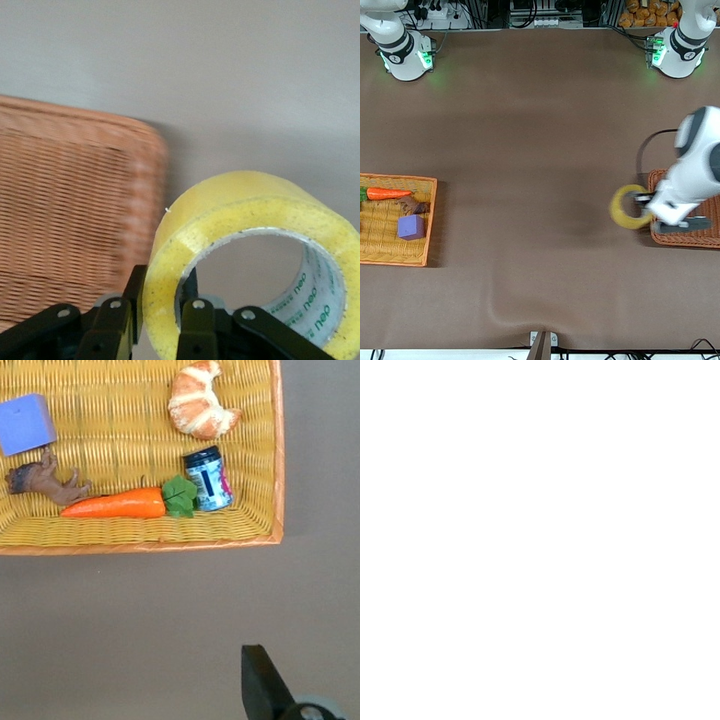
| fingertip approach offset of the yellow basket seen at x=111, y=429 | 0.416 m |
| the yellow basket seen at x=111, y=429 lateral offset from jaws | 0.032 m left |
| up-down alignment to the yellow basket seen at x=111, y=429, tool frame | 0.104 m up |
